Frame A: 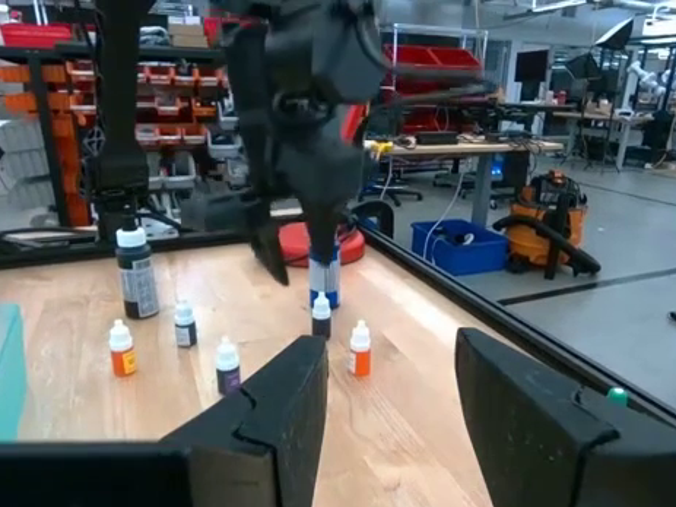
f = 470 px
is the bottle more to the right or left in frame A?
left
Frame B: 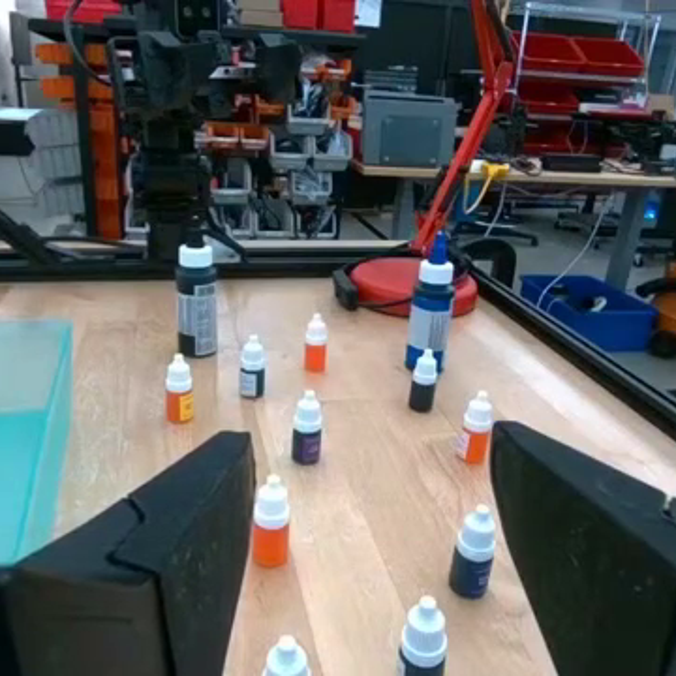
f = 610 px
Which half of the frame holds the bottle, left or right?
right
